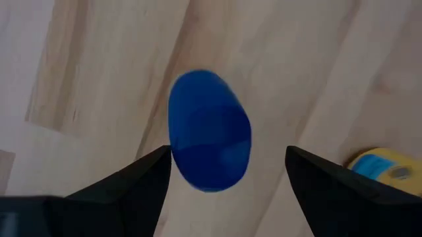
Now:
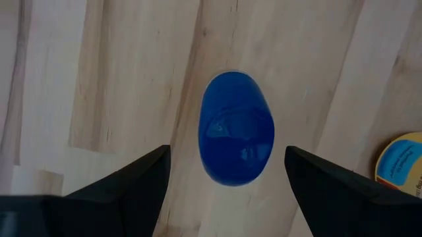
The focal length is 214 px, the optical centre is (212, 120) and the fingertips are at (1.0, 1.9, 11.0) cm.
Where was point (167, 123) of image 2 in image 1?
[144, 110]
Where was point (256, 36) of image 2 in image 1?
[247, 33]
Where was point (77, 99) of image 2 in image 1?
[42, 70]
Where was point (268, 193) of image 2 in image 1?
[239, 194]
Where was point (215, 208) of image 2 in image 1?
[183, 206]
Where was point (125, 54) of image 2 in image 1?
[105, 29]
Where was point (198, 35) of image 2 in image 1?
[188, 19]
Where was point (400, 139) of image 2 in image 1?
[369, 153]
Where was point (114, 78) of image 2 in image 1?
[89, 54]
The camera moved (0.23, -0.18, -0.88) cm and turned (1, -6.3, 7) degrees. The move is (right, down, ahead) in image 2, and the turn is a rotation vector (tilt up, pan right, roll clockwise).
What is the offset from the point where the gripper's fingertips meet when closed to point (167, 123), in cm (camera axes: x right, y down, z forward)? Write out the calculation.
Match in image 1: (144, 110)
Lens distortion: small
With the camera's turn undone = (144, 110) rotated by (-1, 6.3, -7) degrees = (169, 121)
Disparity in x = 169 - 167 = 2 px, too small to triangulate
Depth: about 19.7 cm
Right of the camera = (x - centre x) * depth / focal length = (167 - 212) * 19.7 / 214 = -4.1 cm
Down from the camera = (y - centre y) * depth / focal length = (123 - 120) * 19.7 / 214 = 0.3 cm
From the fingertips = (right, down, depth) - fingertips = (-4.1, 0.3, 19.7) - (1.0, 1.9, 11.0) = (-5.1, -1.6, 8.7) cm
Between the fingers? no
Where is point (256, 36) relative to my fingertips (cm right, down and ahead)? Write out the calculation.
Match in image 1: (247, 33)
Lens distortion: small
With the camera's turn undone = (247, 33) rotated by (-1, 6.3, -7) degrees = (260, 30)
Disparity in y = 30 - 36 = -6 px, too small to triangulate
Depth: about 18.8 cm
Right of the camera = (x - centre x) * depth / focal length = (256 - 212) * 18.8 / 214 = 3.9 cm
Down from the camera = (y - centre y) * depth / focal length = (36 - 120) * 18.8 / 214 = -7.4 cm
From the fingertips = (right, down, depth) - fingertips = (3.9, -7.4, 18.8) - (1.0, 1.9, 11.0) = (2.9, -9.3, 7.8) cm
Between the fingers? no
